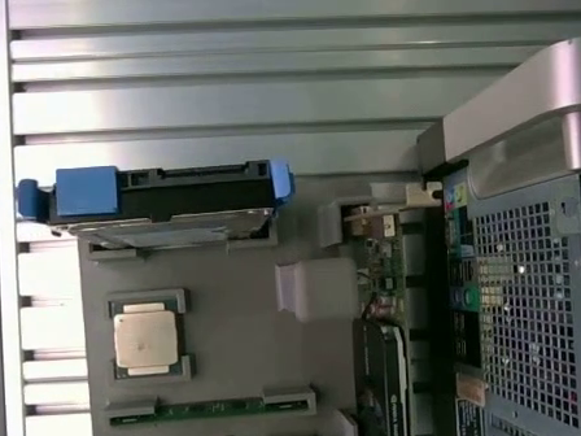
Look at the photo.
(1) Is the loose CPU near [144, 340] more than 9.9 cm in width? Write 1 for yes and 0 for no.
Solution: 0
(2) depth from camera for the loose CPU near [144, 340]
Solution: Approx. 35.6 cm.
(3) What's the depth of the grey parts tray near [248, 338] in this frame?
Solution: Approx. 37.1 cm.
